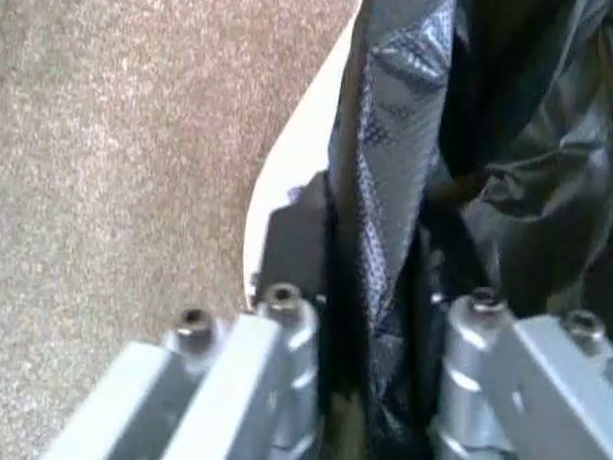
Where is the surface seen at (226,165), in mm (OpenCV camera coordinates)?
(-62, -38, 342)

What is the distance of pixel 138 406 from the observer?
0.228 ft

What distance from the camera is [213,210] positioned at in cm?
33.6

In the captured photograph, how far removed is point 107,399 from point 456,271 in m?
0.071

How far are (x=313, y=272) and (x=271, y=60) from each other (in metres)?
0.286

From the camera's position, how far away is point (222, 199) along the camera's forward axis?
1.113 feet

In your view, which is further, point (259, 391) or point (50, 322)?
point (50, 322)

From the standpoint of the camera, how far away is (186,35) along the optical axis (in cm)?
33.8

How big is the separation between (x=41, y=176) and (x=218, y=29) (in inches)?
5.95

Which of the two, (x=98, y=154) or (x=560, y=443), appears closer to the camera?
(x=560, y=443)

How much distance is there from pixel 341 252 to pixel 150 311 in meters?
0.243

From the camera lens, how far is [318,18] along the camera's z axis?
0.372m

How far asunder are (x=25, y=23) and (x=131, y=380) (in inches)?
12.21

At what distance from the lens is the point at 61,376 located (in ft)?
0.960

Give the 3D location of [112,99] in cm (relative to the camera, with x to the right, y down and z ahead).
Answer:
(-14.1, -7.1, 31.9)

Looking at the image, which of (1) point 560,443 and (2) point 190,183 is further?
(2) point 190,183

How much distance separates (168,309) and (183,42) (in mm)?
153

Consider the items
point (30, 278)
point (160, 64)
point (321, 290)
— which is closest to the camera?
point (321, 290)

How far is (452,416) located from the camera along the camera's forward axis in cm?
9.1

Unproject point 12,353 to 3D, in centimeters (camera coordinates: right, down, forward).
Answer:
(-18.6, 5.9, 28.4)

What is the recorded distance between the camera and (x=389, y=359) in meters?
0.097

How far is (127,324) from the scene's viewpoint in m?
0.309

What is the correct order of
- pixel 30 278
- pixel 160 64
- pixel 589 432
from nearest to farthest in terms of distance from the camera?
pixel 589 432
pixel 30 278
pixel 160 64
